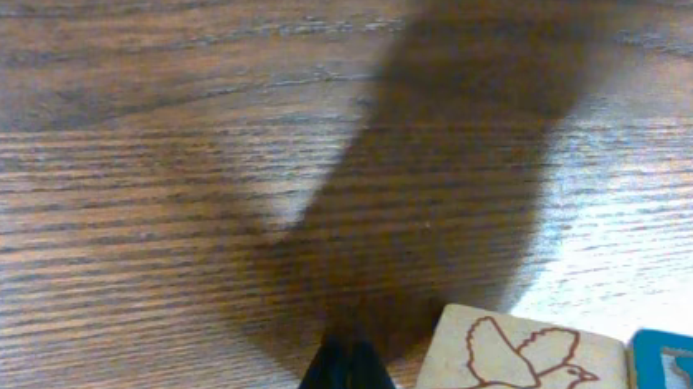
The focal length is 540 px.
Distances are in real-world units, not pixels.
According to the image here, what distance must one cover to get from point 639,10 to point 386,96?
4.7 centimetres

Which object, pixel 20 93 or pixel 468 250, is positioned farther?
pixel 468 250

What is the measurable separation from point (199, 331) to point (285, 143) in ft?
0.111

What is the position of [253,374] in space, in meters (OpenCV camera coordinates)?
(-0.016, 0.031, 0.093)

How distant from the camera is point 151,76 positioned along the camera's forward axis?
0.222 feet

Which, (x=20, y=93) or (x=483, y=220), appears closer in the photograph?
(x=20, y=93)

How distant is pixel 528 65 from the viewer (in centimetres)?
8.5

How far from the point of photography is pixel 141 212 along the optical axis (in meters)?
0.075

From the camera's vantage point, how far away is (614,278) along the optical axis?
114 millimetres

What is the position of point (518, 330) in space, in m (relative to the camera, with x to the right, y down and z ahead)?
(0.029, 0.023, 0.091)

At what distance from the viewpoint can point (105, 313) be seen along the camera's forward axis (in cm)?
7.9

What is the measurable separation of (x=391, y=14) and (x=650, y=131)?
0.192 feet

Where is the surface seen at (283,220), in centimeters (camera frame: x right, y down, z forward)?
(-1.0, 0.4, 8.2)

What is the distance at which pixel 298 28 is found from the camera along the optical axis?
2.80 inches

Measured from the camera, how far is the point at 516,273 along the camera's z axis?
0.104 m

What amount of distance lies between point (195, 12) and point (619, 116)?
7.5 centimetres

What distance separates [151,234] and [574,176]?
0.241 feet

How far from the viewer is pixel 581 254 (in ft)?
0.352

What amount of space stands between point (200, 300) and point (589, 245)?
7.5cm

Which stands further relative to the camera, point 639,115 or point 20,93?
point 639,115

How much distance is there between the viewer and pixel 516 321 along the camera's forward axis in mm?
93
